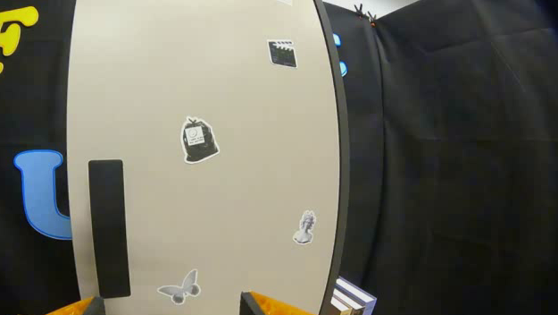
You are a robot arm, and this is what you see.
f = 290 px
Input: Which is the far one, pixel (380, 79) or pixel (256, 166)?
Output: pixel (380, 79)
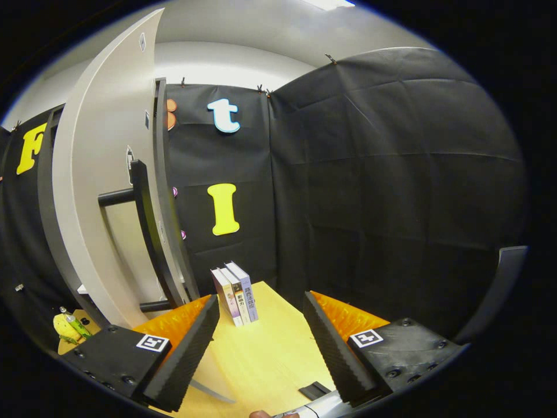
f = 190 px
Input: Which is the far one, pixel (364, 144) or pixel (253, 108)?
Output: pixel (253, 108)
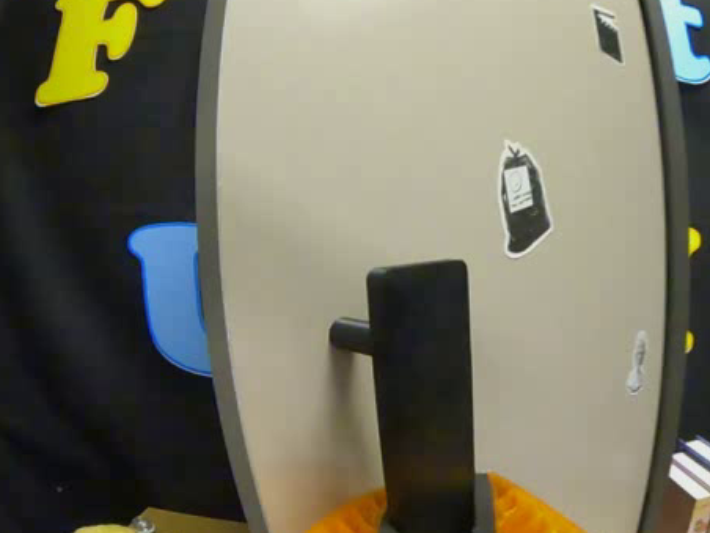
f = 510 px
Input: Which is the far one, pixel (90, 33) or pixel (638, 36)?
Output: pixel (90, 33)
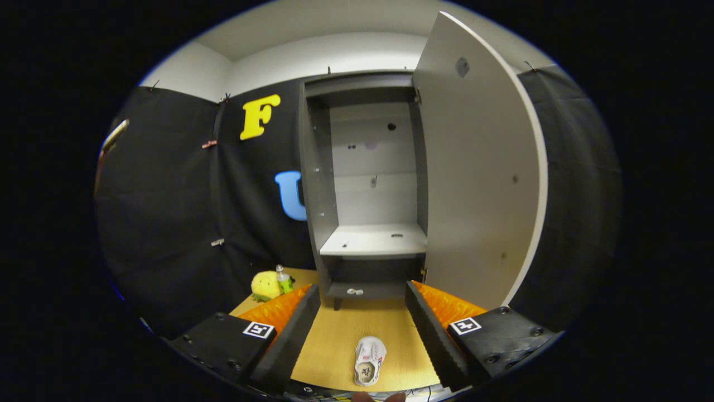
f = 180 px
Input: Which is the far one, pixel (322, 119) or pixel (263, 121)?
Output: pixel (263, 121)
